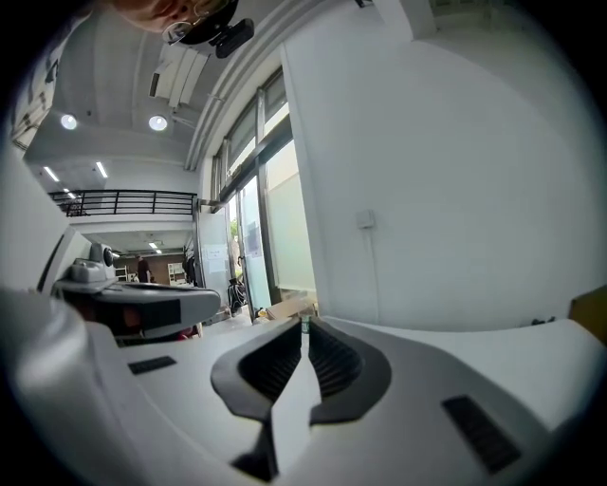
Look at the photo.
> Need depth of the spot at pixel (243, 254) from the camera. (Unit: meters)
The camera is separated from the spot at pixel (243, 254) by 2.17 m.
> Distance of the spot at pixel (331, 290) from the lens in meters?
In this image, the depth of the spot at pixel (331, 290) is roughly 0.80 m.
> Compared to the spot at pixel (302, 367), how much farther from the lens is the spot at pixel (206, 214) in meters?
In this image, the spot at pixel (206, 214) is behind the spot at pixel (302, 367) by roughly 2.33 m.
> What distance separates the spot at pixel (245, 277) from the camera in meters?
In this image, the depth of the spot at pixel (245, 277) is roughly 2.13 m.
> i need the depth for the spot at pixel (219, 331)
(Unit: meters)
The spot at pixel (219, 331) sits 1.96 m from the camera.
